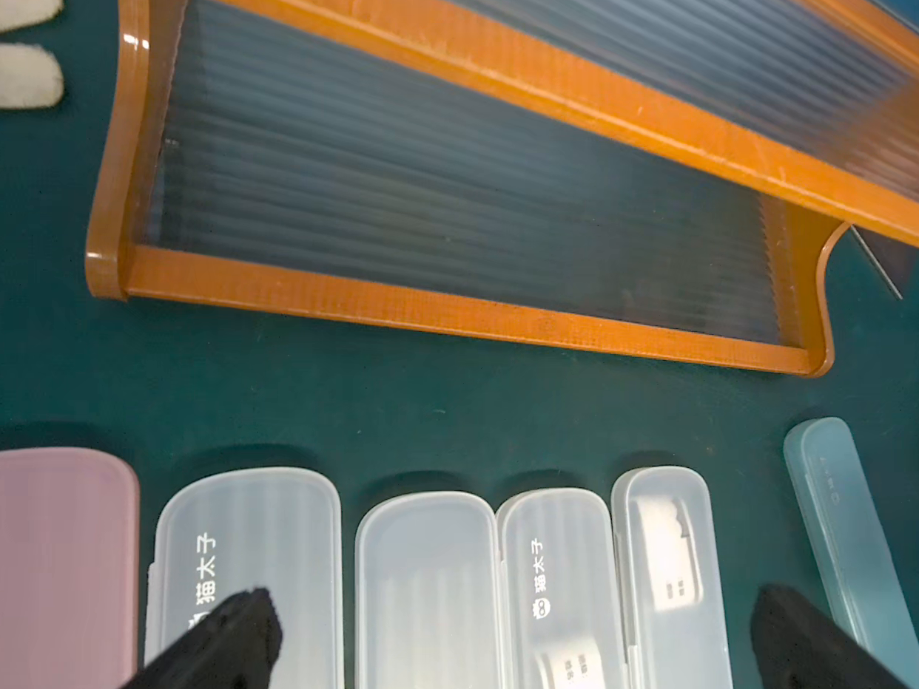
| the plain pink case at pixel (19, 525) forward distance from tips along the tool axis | 71 millimeters |
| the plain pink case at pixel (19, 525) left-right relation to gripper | Left |
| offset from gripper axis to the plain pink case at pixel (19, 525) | Left 187 millimeters, down 61 millimeters |
